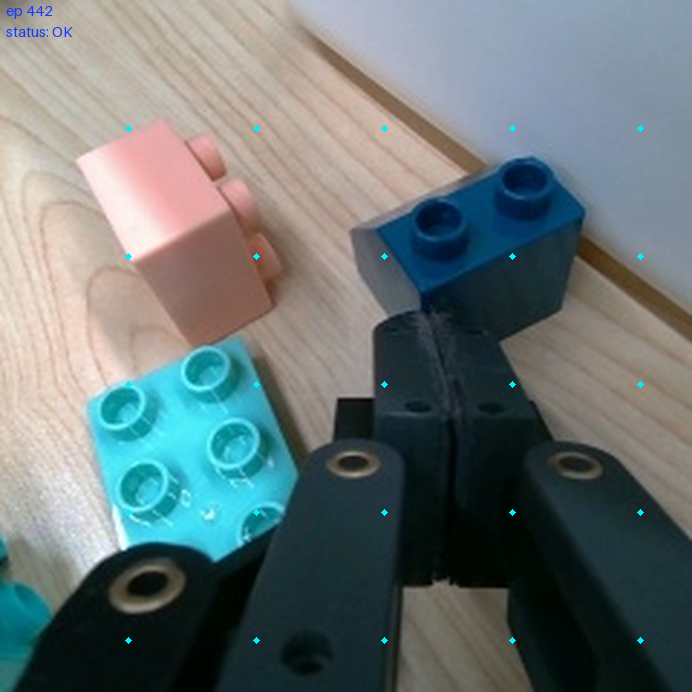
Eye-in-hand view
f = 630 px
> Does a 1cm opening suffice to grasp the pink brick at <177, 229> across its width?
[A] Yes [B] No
B
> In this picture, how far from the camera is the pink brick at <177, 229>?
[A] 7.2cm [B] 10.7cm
B
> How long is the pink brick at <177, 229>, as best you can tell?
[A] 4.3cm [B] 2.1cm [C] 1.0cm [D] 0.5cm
A
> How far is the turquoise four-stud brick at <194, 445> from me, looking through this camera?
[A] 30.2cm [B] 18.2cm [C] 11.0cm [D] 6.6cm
C
